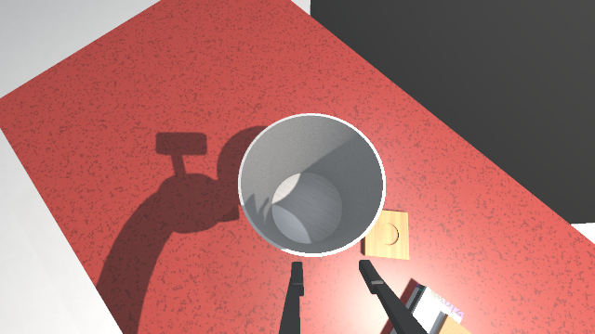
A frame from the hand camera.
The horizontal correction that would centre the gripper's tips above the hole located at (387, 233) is 120 mm.
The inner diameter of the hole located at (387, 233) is 34 mm.
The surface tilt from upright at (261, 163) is 2°.
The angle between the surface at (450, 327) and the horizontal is 16°.
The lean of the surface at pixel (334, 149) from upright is 2°.
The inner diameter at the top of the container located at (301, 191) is 130 mm.
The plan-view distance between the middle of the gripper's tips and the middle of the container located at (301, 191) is 70 mm.
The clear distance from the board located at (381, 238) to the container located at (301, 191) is 32 mm.
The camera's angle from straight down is 17°.
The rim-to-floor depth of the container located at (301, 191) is 186 mm.
